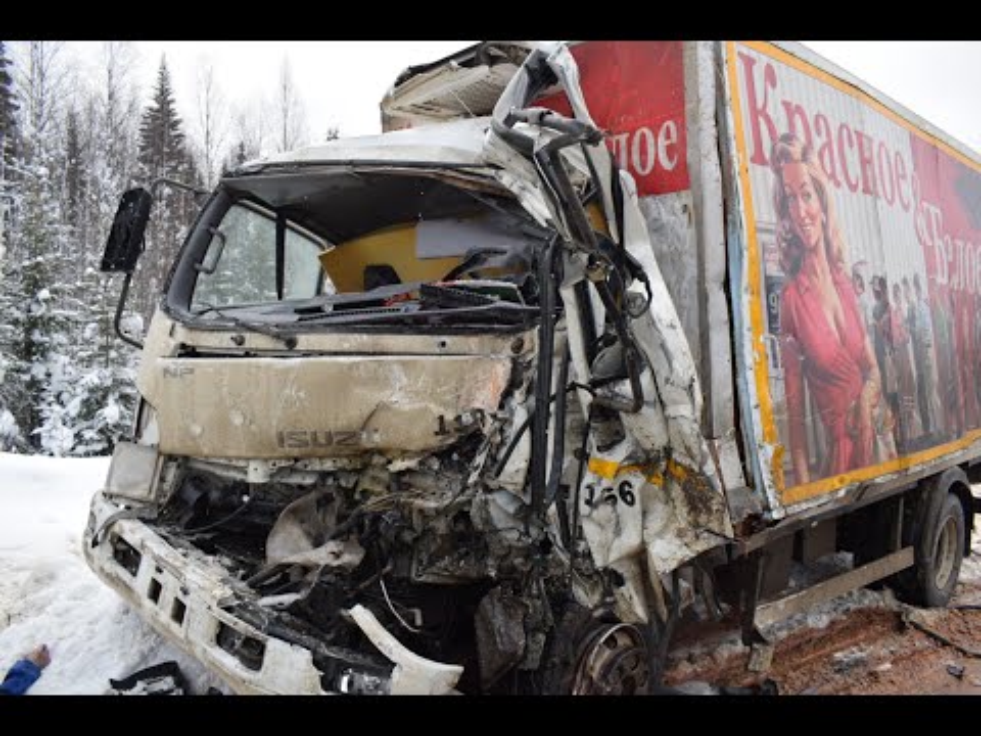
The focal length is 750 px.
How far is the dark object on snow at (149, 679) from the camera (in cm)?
330.1
